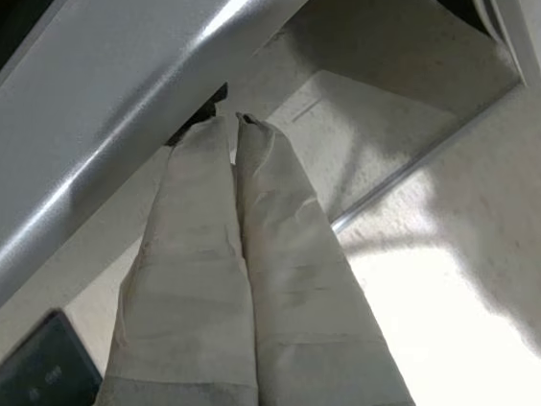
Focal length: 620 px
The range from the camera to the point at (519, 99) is 326 millimeters.
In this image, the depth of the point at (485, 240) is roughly 349 millimeters.
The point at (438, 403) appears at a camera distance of 374 millimeters.
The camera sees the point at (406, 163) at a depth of 339 millimeters.
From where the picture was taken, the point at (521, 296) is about 350 millimeters away.
